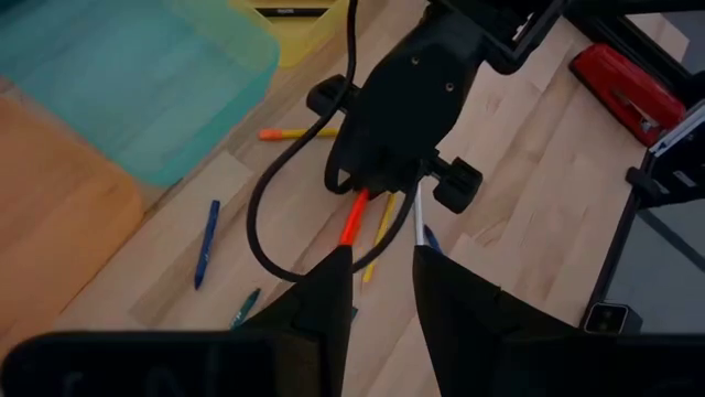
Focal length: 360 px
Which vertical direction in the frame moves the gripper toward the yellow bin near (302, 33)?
up
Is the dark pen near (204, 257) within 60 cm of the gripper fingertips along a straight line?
yes
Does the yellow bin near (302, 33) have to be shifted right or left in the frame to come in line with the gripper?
right
